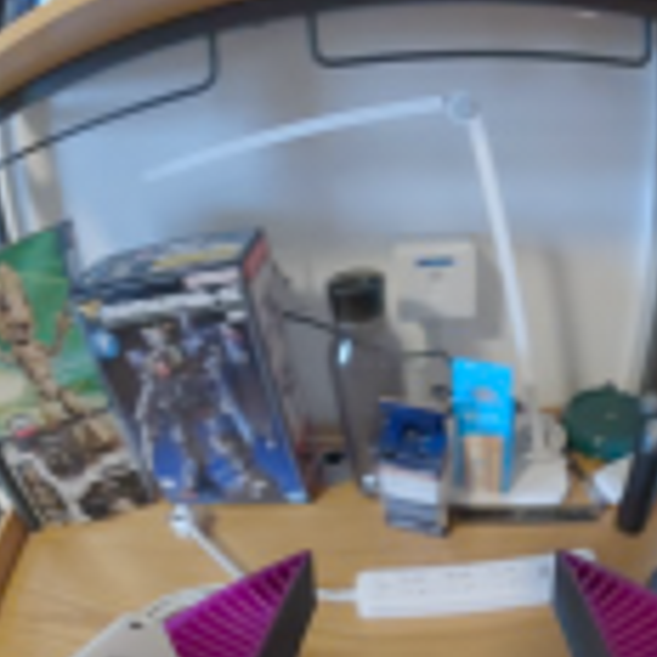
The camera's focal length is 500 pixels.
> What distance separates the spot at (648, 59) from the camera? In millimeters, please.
325 mm
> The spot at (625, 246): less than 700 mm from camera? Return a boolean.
True
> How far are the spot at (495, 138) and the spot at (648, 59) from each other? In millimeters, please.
201 mm
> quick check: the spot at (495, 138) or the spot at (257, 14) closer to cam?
The spot at (257, 14)
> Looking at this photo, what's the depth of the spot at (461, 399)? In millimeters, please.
444 mm
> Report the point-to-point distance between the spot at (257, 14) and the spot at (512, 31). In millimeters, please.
274 mm
